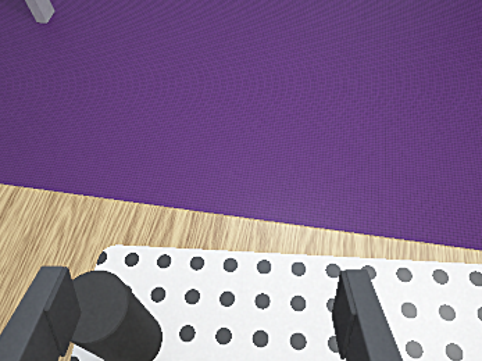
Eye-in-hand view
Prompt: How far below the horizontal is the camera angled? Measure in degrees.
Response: 58

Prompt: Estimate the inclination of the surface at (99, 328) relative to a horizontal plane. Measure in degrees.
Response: 0

